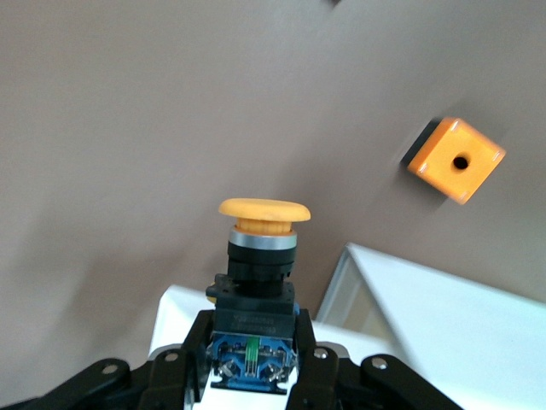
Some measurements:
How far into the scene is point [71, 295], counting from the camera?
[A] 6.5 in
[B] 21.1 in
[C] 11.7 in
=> [B]
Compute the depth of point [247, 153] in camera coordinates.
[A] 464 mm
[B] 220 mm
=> [A]
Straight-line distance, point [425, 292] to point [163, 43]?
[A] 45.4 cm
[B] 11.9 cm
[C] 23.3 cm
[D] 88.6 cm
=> [A]
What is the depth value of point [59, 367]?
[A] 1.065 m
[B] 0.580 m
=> [B]
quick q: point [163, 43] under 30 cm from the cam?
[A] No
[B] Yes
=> [A]
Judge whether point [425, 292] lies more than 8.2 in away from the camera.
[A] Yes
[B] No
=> [A]
